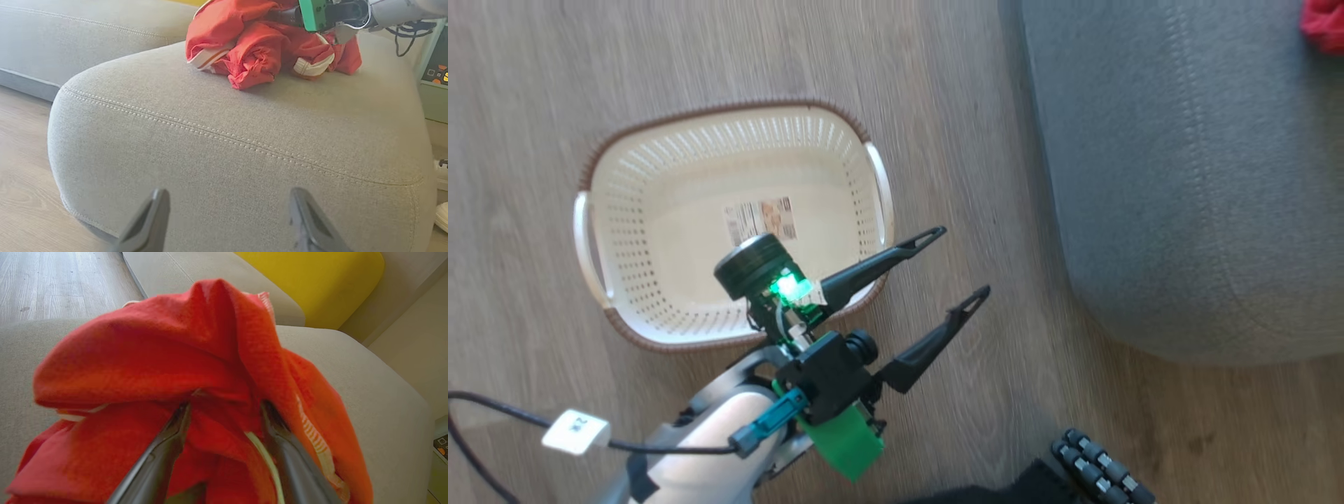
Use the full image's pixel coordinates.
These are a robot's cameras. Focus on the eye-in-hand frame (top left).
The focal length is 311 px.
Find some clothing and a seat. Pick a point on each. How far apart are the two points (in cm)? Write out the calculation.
Clothing: at (266, 38), depth ~ 39.8 cm
Seat: at (240, 144), depth ~ 37.1 cm
Gap across the image ~ 14.2 cm
Depth gap = 39.8 - 37.1 = 2.7 cm
Distance = sqrt(gap across the image**2 + depth gap**2) = sqrt(14.2**2 + 2.7**2) = 14.5 cm
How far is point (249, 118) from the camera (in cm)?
38.7
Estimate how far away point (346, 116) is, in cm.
39.4
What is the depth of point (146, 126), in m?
0.407
